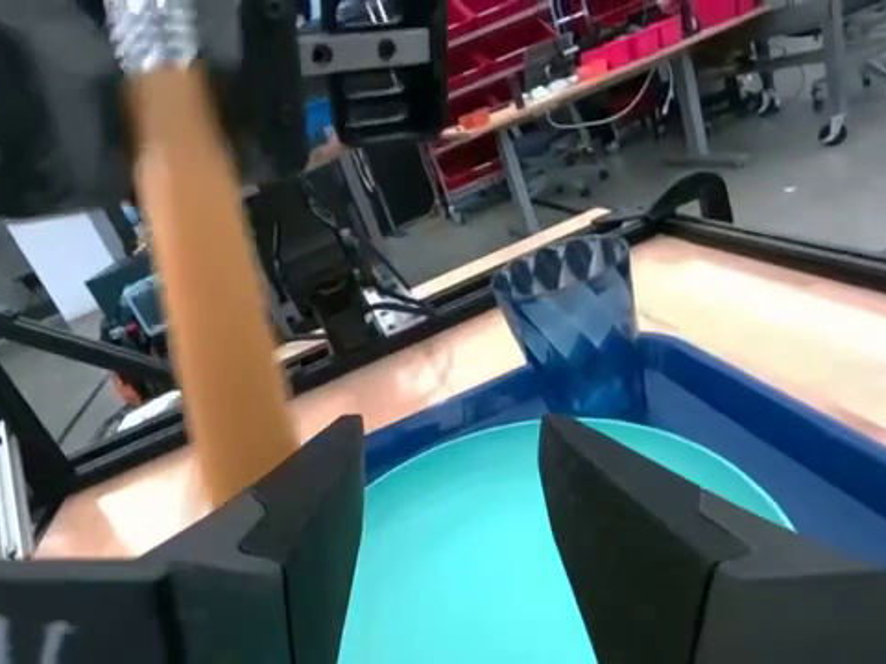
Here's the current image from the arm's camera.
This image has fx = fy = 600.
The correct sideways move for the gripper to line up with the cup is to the right.
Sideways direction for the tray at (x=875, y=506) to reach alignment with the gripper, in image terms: left.
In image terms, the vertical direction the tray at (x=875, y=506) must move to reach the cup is up.
